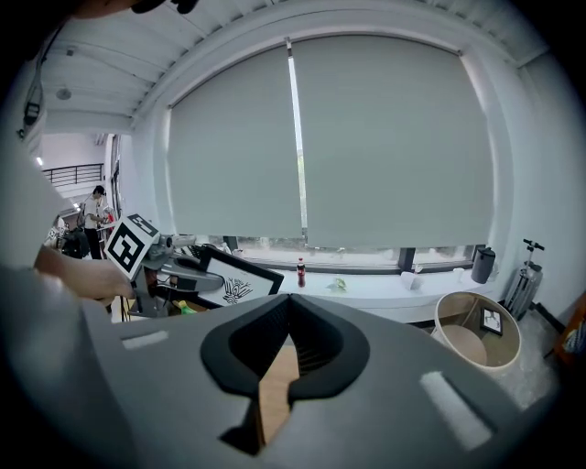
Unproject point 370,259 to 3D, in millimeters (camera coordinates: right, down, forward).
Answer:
(703, 269, 1143)

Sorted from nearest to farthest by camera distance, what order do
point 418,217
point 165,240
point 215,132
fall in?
point 165,240 < point 418,217 < point 215,132

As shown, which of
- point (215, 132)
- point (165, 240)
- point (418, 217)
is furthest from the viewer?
point (215, 132)

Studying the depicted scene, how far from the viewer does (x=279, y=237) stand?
1123 millimetres

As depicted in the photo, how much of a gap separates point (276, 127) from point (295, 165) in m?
0.342

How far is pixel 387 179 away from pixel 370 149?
22.7cm

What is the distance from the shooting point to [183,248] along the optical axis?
3.104 ft

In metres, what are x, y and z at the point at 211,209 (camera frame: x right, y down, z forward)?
(-0.823, -0.210, 1.266)

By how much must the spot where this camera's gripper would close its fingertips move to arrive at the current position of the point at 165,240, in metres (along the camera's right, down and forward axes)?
(-0.215, -0.035, 0.084)

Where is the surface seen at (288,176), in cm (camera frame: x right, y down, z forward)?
(-2.9, -39.5, 97.4)

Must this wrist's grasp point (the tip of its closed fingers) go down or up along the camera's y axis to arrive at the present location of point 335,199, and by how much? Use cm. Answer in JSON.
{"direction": "up", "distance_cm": 26.8}

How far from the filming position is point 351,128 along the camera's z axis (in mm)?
769

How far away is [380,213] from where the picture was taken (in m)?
0.855

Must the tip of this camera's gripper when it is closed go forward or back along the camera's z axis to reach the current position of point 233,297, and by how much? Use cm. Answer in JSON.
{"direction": "forward", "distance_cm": 13.7}

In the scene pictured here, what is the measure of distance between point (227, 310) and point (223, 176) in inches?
51.98

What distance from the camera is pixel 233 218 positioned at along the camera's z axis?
1210 mm

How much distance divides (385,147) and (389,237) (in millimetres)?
620

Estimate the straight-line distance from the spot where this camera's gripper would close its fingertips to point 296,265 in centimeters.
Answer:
120.9

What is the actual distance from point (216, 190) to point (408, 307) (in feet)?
6.151

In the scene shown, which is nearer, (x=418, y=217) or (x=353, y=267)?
(x=418, y=217)

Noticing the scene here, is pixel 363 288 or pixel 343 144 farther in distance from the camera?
pixel 363 288

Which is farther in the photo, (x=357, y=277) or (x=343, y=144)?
(x=357, y=277)

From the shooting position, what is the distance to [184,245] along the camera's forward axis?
96.8cm

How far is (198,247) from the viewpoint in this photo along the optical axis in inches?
40.23

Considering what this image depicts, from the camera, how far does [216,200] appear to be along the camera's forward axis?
121.8 cm

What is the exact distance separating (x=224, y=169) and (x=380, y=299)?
1.607 meters

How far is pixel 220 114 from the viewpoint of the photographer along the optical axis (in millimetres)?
985
